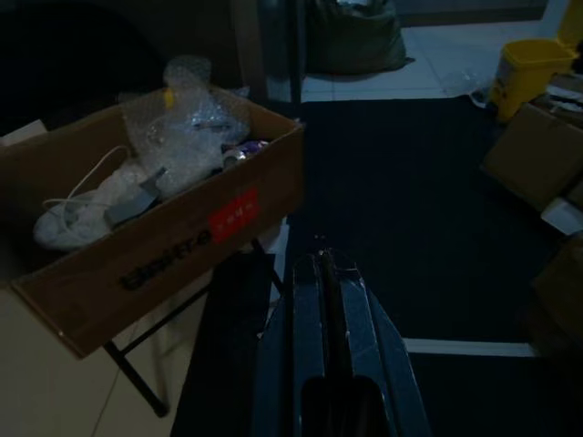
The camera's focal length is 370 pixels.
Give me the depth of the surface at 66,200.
That's 649 mm.
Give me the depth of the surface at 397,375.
That's 66 mm.
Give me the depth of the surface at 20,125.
That's 675 mm.
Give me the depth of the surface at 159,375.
That's 879 mm.
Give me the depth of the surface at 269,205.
That's 632 mm.
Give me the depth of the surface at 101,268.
That's 452 mm.
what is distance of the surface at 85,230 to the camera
The depth is 616 mm.
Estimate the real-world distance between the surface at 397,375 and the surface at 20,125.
About 826 mm, straight-line.
